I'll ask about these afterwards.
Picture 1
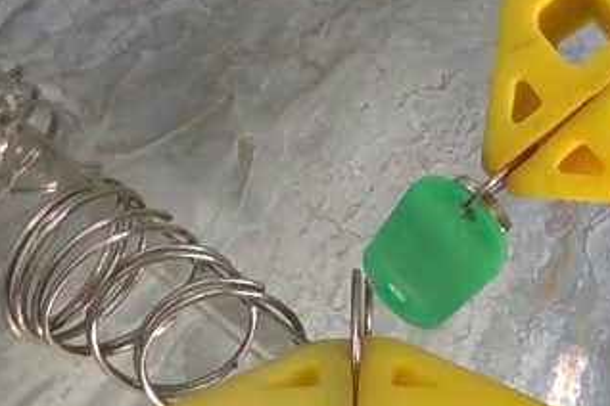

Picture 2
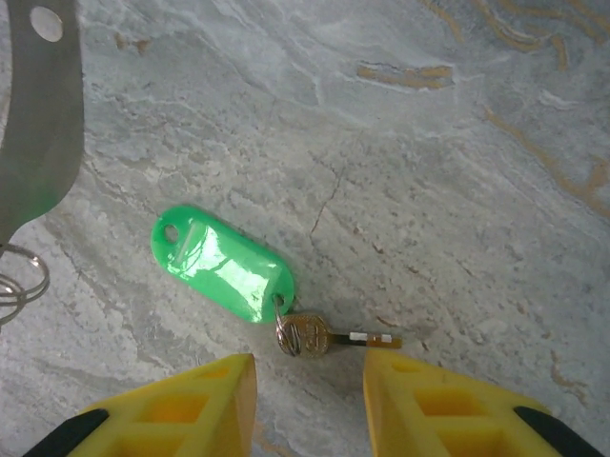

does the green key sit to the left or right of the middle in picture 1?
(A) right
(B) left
(A) right
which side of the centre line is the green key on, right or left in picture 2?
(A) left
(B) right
(A) left
